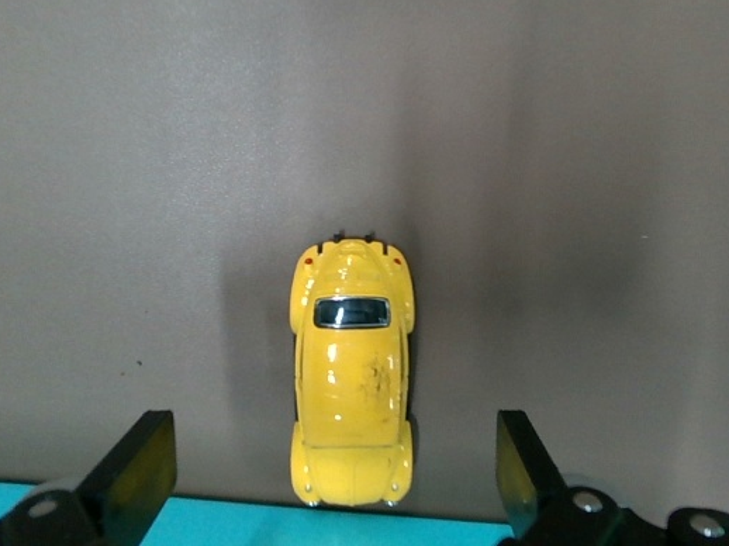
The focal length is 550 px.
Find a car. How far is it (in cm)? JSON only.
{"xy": [353, 291], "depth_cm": 18.9}
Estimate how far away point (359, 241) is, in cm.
20.4
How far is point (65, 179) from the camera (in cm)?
20.4
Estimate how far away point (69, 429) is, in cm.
21.9
